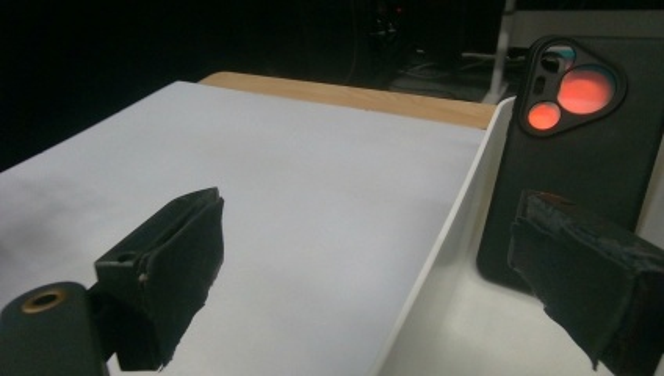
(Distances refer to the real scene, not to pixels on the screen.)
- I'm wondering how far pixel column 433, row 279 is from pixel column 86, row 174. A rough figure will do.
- Approx. 45 centimetres.
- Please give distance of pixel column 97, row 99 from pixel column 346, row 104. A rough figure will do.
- Approx. 96 centimetres.
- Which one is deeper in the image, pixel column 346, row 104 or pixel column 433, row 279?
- Pixel column 346, row 104.
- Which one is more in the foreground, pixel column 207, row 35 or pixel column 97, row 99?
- Pixel column 97, row 99.
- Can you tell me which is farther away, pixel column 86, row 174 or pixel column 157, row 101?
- Pixel column 157, row 101.
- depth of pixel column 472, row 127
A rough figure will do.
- Approx. 42 centimetres.
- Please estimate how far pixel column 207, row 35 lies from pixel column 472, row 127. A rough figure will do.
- Approx. 134 centimetres.
